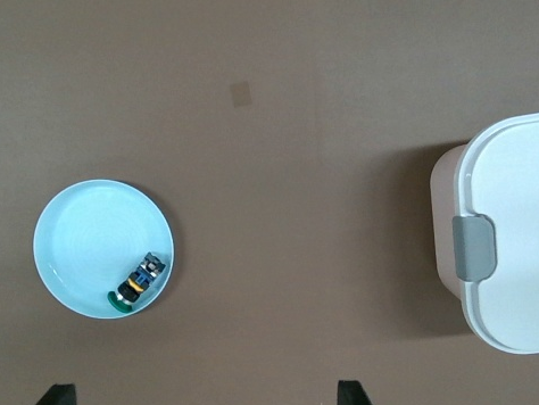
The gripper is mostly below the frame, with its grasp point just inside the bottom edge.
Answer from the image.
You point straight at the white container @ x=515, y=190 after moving 27.3 cm right and 7.1 cm up.
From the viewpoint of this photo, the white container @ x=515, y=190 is 41.3 cm away.
